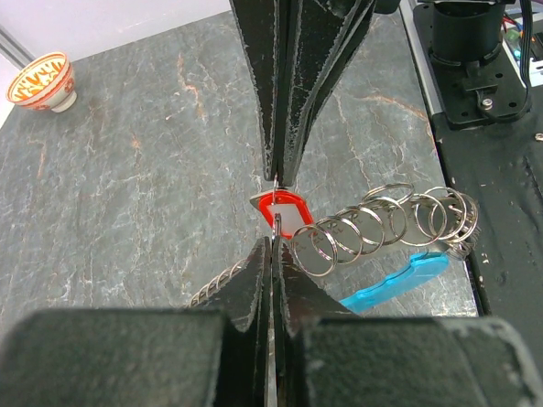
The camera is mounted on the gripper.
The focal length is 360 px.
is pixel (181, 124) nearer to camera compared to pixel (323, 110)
no
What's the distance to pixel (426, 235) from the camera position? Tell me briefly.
Close to 14.7 cm.
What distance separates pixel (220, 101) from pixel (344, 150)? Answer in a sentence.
The distance is about 19.8 cm.
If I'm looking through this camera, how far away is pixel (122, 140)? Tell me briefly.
Looks like 50.7 cm.
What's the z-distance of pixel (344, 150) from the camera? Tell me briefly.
36.8 cm or so.
